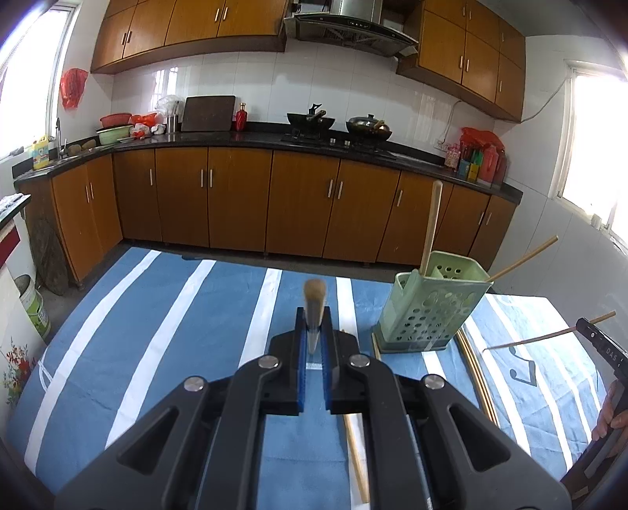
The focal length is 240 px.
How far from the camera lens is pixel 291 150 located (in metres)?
1.207

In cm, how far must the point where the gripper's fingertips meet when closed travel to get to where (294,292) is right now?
27.3

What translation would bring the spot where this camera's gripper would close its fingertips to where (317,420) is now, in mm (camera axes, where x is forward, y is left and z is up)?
(89, -5, -145)

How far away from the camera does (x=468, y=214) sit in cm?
144.1

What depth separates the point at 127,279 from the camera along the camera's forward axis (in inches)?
13.34

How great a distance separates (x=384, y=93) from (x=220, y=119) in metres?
1.255

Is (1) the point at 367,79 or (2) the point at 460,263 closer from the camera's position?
(2) the point at 460,263

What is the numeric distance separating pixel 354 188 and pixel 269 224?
0.545 m

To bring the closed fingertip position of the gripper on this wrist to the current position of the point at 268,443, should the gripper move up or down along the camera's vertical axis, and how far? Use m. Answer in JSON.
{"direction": "down", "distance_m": 0.155}

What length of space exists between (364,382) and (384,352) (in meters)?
0.277

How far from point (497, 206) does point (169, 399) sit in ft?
6.629

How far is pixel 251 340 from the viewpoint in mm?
302

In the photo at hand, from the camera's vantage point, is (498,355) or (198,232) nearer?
(498,355)

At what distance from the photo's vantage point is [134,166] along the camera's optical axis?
1.141 meters

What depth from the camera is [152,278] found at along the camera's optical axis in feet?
1.176

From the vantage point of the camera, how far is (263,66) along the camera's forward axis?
1.346m

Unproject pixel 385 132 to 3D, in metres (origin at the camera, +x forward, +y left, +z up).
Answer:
(1.349, -0.459, 0.791)

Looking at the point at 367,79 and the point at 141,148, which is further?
the point at 367,79

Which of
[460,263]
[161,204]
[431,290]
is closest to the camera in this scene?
[431,290]

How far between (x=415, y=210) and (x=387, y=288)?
1157 mm

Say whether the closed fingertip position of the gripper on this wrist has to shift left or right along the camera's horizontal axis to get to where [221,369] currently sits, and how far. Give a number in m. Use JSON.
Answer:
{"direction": "left", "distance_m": 0.110}

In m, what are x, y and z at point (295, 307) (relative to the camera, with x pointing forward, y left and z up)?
(0.371, 0.028, -0.080)

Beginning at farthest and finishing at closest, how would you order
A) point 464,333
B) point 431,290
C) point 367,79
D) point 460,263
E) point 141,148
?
point 367,79
point 141,148
point 464,333
point 460,263
point 431,290

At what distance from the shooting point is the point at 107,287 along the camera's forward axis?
30.7cm

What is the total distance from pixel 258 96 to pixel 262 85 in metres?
0.095

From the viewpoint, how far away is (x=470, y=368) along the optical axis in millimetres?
292

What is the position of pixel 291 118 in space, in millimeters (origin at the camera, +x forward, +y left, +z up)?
(1315, 132, 849)
